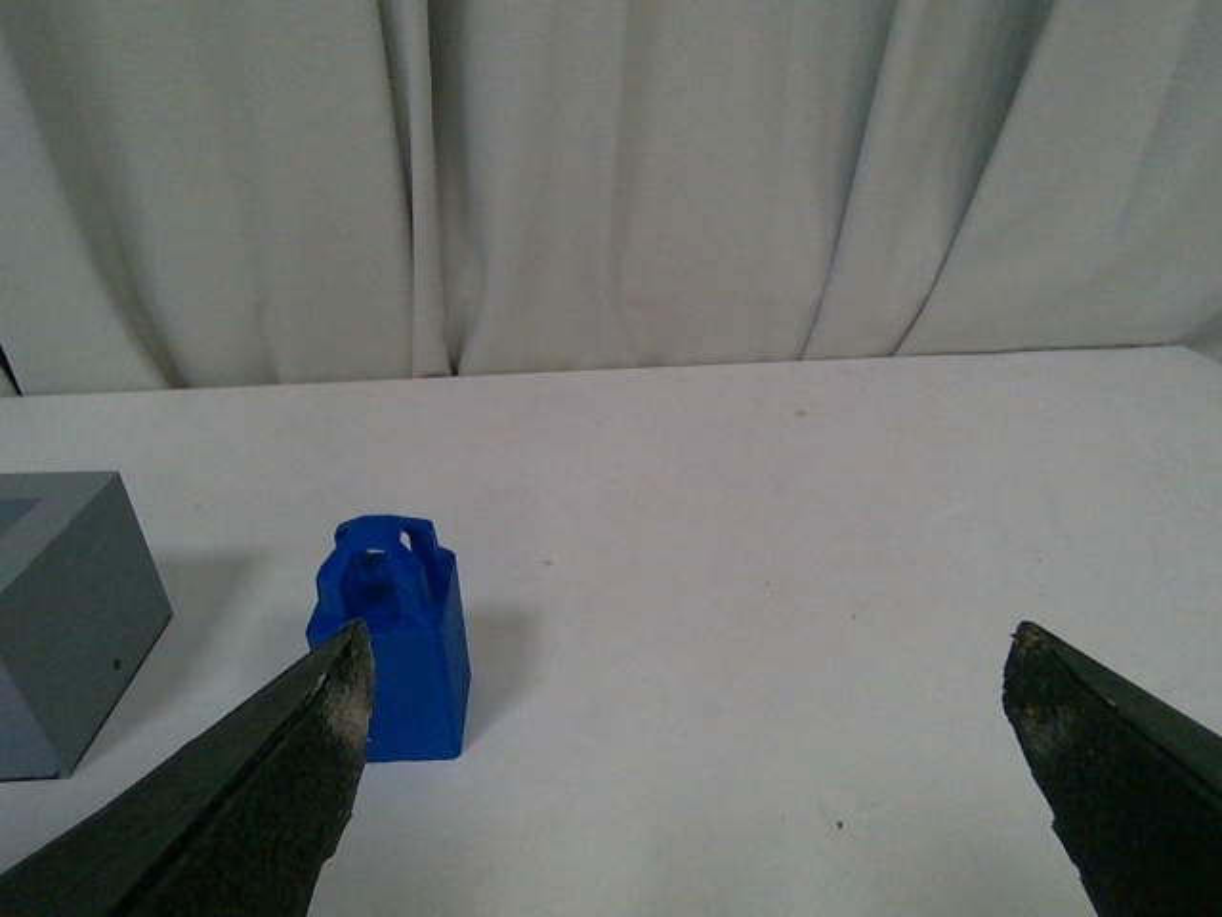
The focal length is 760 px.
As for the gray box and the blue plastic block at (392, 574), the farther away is the gray box.
